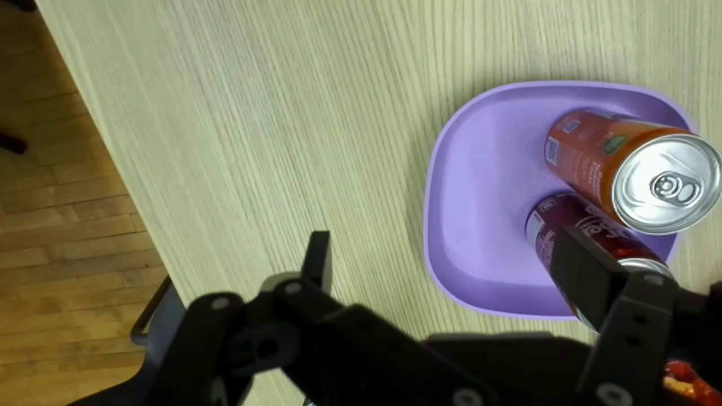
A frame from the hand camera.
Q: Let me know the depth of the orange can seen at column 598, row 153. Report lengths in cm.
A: ~22.8 centimetres.
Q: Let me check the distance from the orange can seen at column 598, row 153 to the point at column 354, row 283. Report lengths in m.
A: ~0.224 metres.
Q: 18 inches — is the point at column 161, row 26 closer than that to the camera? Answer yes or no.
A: Yes.
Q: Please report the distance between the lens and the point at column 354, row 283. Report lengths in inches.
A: ~14.6 inches.
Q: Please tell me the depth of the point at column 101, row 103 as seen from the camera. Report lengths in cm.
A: ~33.3 centimetres.
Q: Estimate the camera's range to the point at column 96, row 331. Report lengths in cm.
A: ~138.6 centimetres.
